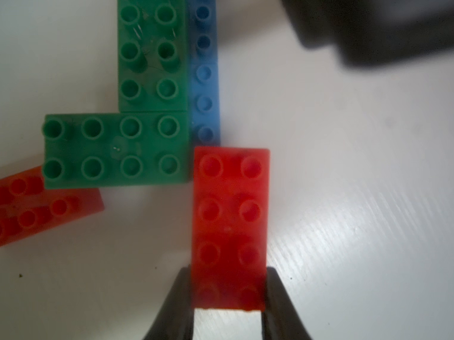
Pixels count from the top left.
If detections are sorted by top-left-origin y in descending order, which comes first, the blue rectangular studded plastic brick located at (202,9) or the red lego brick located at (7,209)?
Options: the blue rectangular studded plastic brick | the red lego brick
the red lego brick

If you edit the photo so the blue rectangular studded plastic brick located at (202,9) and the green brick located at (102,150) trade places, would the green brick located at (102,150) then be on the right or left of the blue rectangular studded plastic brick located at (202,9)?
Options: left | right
right

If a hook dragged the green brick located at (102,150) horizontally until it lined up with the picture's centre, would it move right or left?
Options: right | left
right

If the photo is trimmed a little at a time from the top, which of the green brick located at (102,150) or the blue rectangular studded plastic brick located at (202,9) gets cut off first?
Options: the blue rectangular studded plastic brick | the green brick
the blue rectangular studded plastic brick

